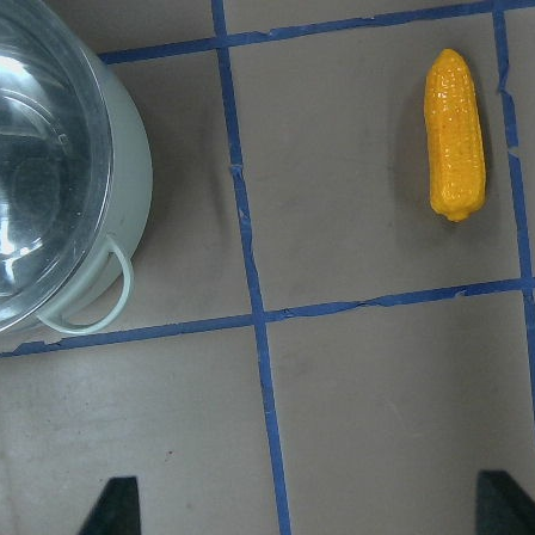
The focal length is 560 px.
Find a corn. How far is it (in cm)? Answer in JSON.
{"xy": [455, 143], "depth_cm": 44.0}
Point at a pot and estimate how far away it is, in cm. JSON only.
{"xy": [14, 160], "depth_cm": 37.6}
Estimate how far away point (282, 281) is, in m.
0.48
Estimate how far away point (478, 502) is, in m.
0.14
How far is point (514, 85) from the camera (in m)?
0.47
